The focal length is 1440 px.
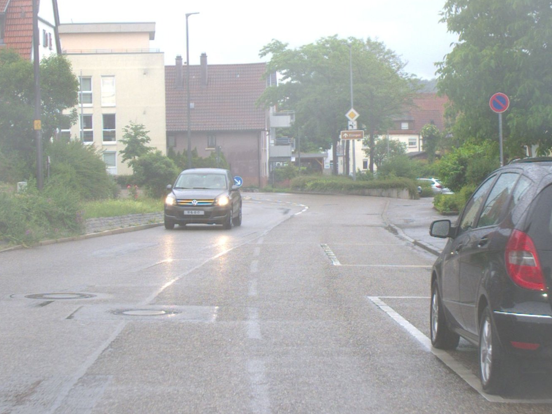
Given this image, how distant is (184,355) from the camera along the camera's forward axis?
11755 millimetres

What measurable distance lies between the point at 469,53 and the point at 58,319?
2383 centimetres

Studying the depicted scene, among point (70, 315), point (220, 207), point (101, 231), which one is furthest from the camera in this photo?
point (220, 207)

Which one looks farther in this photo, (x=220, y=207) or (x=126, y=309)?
(x=220, y=207)

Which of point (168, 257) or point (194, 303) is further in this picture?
point (168, 257)

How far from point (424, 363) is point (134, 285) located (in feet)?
25.3

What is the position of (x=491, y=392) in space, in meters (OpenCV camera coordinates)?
(1.44, 1.24, 9.69)

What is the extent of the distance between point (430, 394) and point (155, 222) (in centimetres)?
2835

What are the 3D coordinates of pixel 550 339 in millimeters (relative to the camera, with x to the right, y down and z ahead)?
(1775, 853, 9374)

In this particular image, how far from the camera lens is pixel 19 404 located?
9416 millimetres

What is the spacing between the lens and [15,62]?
50785 mm

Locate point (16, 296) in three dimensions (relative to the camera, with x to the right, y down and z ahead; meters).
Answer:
(-3.02, 1.04, 16.68)

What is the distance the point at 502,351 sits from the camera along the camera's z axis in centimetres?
977

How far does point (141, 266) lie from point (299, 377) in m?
11.8

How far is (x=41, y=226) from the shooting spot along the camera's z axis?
27854 millimetres

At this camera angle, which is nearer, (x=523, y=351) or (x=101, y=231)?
(x=523, y=351)

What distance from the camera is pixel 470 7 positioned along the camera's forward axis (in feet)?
122

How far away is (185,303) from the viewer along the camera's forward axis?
1608 centimetres

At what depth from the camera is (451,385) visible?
10.4 meters

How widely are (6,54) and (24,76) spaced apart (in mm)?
2941

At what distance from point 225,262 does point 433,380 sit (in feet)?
43.5

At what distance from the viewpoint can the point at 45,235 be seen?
27.6 metres

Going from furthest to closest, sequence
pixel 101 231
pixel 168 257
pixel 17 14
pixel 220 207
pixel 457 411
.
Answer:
1. pixel 17 14
2. pixel 220 207
3. pixel 101 231
4. pixel 168 257
5. pixel 457 411
